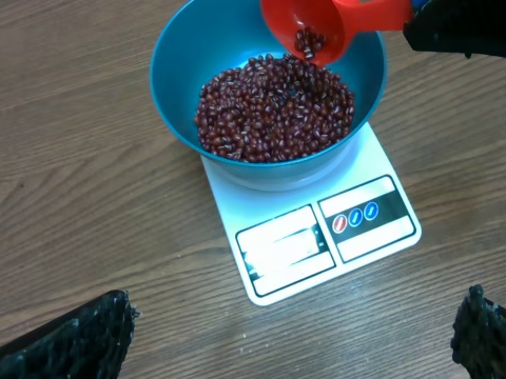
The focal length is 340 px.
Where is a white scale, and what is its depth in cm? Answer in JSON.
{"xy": [315, 230], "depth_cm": 28.3}
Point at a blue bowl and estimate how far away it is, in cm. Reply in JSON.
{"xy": [215, 35], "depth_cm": 28.9}
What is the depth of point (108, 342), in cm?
8.4
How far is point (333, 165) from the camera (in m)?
0.292
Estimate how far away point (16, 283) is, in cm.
29.2
